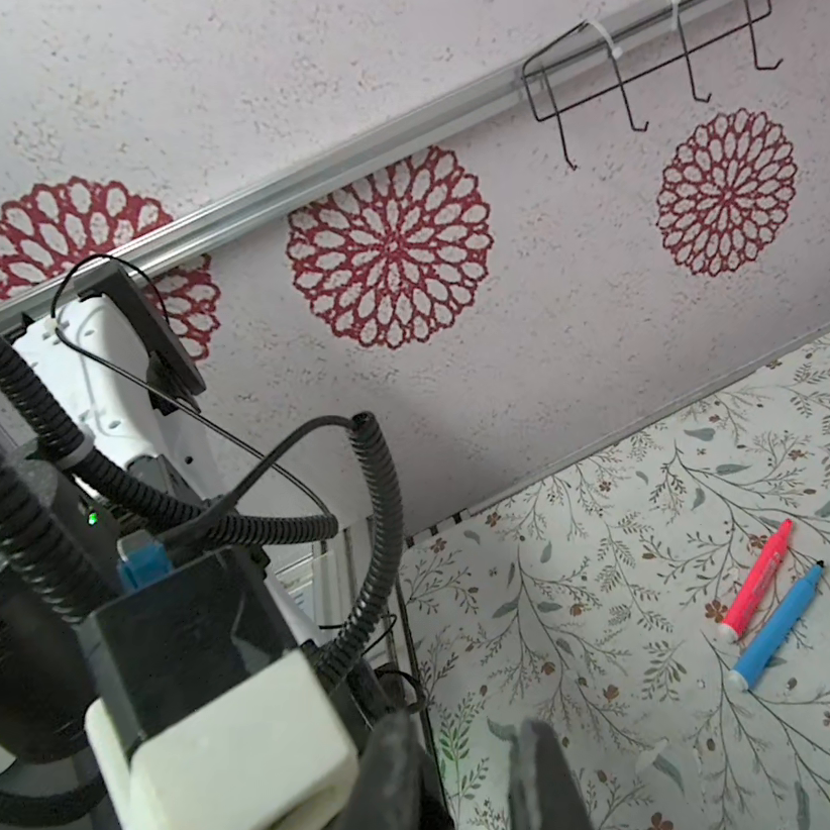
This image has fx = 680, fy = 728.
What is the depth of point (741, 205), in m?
0.758
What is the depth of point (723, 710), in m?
0.479
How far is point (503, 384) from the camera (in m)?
0.776
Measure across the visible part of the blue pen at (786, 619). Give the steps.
Actual span ≈ 11.6 cm
Edge pixels: (733, 690), (823, 571)
Span in pixels = √((823 − 733)² + (690 − 571)²) = 149 px
